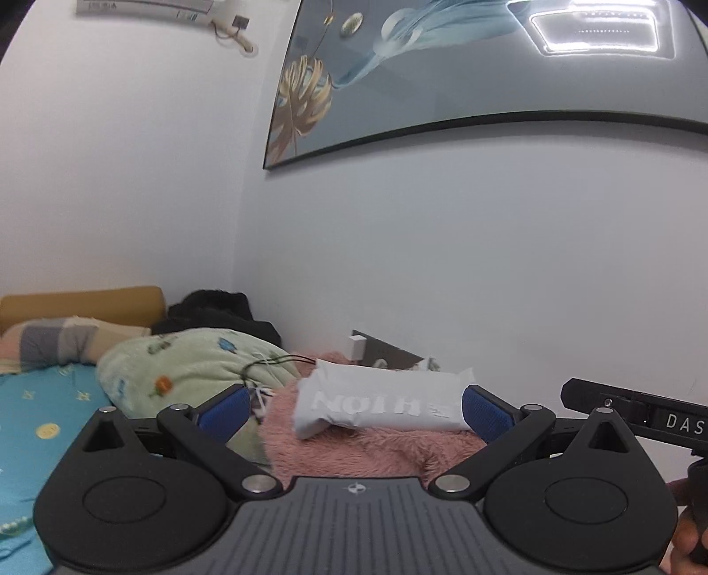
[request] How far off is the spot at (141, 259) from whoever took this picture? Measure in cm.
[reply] Close to 127 cm.
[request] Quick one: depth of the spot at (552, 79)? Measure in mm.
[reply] 416 mm.
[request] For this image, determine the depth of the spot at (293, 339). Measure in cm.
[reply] I'd estimate 114 cm.
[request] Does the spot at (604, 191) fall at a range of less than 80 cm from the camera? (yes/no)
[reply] Yes.
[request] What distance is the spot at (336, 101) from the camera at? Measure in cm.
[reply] 87 cm, roughly.
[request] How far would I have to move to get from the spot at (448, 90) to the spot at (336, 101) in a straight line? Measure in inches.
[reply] Looks like 16 in.
